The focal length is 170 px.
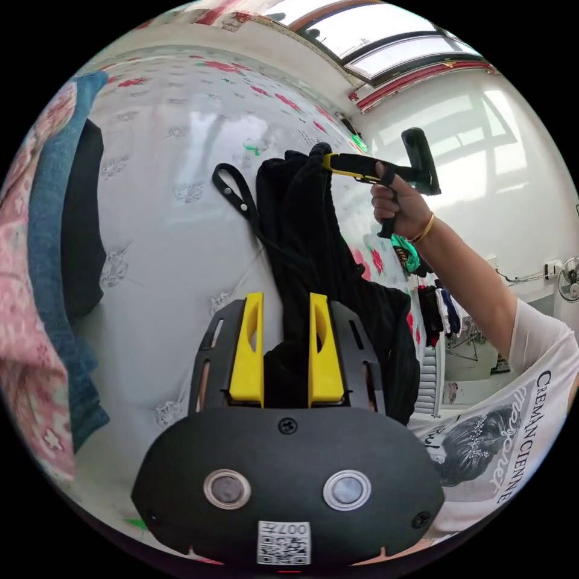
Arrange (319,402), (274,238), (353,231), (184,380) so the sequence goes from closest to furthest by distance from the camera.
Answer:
(319,402)
(184,380)
(274,238)
(353,231)

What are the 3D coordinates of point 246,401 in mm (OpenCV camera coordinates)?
(-19, 44, 61)

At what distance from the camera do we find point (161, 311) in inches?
4.63

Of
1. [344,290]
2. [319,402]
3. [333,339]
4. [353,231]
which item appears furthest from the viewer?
[353,231]

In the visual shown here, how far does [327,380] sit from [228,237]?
168mm

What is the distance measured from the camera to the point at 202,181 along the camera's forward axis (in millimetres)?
162

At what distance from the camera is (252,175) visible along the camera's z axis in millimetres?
213

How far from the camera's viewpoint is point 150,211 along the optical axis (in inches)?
4.74

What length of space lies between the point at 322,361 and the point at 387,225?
243mm

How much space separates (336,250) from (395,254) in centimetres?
50.0

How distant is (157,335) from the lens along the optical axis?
0.112m

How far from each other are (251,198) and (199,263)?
0.111m

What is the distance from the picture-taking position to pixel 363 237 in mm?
414

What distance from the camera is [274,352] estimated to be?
15.7 cm

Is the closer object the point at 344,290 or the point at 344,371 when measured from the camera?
the point at 344,371

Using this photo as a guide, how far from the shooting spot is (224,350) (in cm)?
7.7

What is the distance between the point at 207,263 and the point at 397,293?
428 millimetres

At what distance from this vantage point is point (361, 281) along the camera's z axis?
0.291 metres

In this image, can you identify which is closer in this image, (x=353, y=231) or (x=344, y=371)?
(x=344, y=371)

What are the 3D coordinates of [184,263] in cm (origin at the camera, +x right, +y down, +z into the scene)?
(-10.1, -3.0, 13.8)

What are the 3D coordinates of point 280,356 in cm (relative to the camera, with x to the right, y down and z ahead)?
(-1.2, 5.9, 15.8)

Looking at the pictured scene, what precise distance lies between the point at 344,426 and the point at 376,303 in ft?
1.011

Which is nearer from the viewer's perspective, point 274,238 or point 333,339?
point 333,339
